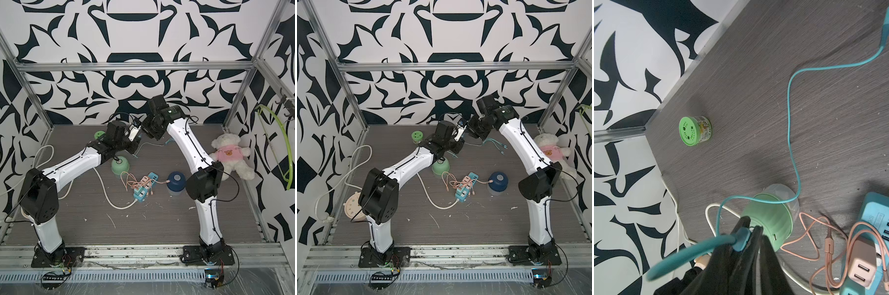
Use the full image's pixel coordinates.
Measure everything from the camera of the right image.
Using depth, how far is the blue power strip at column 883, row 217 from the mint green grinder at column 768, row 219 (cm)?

16.4

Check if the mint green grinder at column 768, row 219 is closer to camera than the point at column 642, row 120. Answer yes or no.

Yes

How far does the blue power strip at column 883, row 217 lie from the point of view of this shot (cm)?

22.0

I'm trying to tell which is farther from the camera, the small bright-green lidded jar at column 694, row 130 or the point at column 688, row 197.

point at column 688, row 197

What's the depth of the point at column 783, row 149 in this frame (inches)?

12.9

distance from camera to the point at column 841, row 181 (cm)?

27.3

